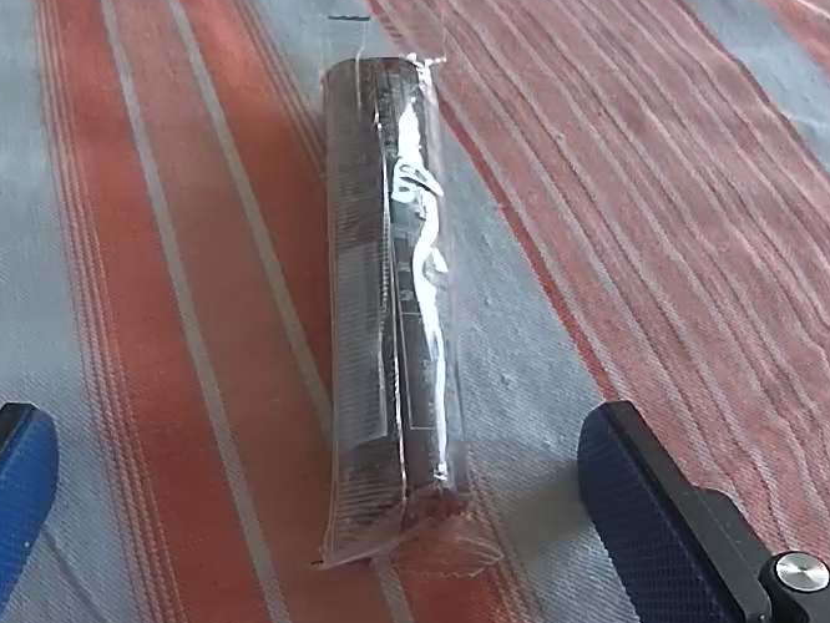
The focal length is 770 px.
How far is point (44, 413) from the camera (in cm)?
11.3
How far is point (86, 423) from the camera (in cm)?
12.1
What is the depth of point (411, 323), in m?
0.115
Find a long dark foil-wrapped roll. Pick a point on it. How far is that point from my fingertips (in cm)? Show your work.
Where the fingertips would meet: at (315, 422), depth ≈ 12.9 cm
Long dark foil-wrapped roll: at (398, 428), depth ≈ 10.4 cm
Forward = object depth - fingertip depth = 10.4 - 12.9 = -2.5 cm
Right of the fingertips ≈ 1.1 cm
Down from the fingertips ≈ -0.6 cm
Total distance = √(forward² + right² + down²) = √((-2.5)² + 1.1² + (-0.6)²) = 2.8 cm
